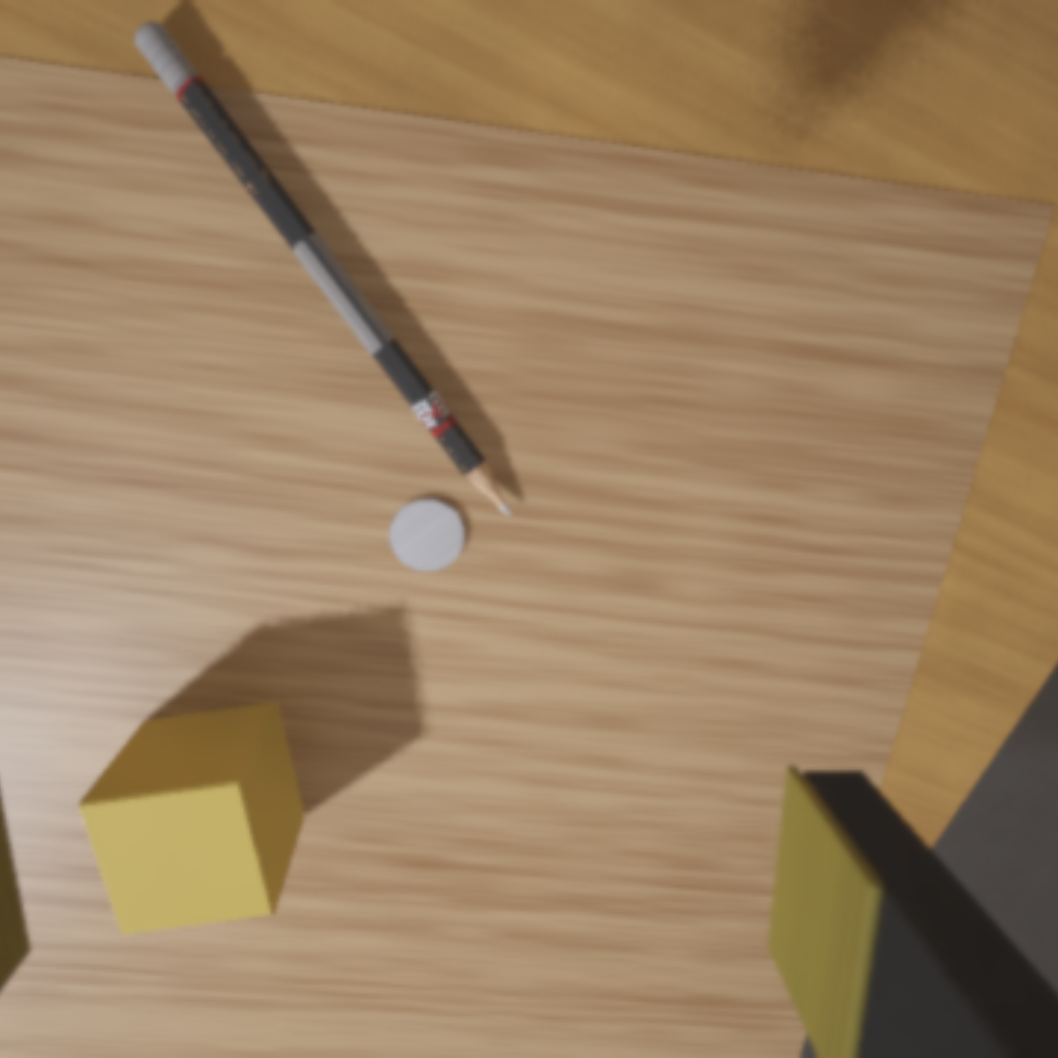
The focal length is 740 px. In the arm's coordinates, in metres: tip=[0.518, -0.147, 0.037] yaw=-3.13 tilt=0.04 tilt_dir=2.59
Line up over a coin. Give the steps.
Coin: pixel (427, 533)
Where the gripper would land: (432, 544)
Error right in the image ≈ -0.002 m
Error up in the image ≈ 0.002 m
Image right, in the arm's axes = (cos(yaw), sin(yaw)) = (cos(-3.13), sin(-3.13)) = (-1.000, -0.012)
Image up, in the arm's axes = (-sin(yaw), cos(yaw)) = (0.012, -1.000)
Move = error right × image right + error up × image up = -0.002 × (-1.000, -0.012) + 0.002 × (0.012, -1.000) = (0.002, -0.002) m
Target = tip + move = (0.518, -0.147) + (0.002, -0.002) = (0.520, -0.149) m
Distance to move = √(0.002² + (-0.002)²) = 0.003 m
Lined up to begin with (within 0.02 m)? 0.003 < 0.02, so yes
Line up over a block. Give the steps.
Block: pixel (195, 818)
Where the gripper would land: (432, 544)
Error right in the image ≈ -0.056 m
Error up in the image ≈ -0.055 m
Image right, in the arm's axes = (cos(yaw), sin(yaw)) = (cos(-3.13), sin(-3.13)) = (-1.000, -0.012)
Image up, in the arm's axes = (-sin(yaw), cos(yaw)) = (0.012, -1.000)
Move = error right × image right + error up × image up = -0.056 × (-1.000, -0.012) + (-0.055) × (0.012, -1.000) = (0.055, 0.056) m
Target = tip + move = (0.518, -0.147) + (0.055, 0.056) = (0.573, -0.091) m
Distance to move = √(0.055² + 0.056²) = 0.078 m
Lined up to begin with (within 0.02 m)? 0.078 ≥ 0.02, so no
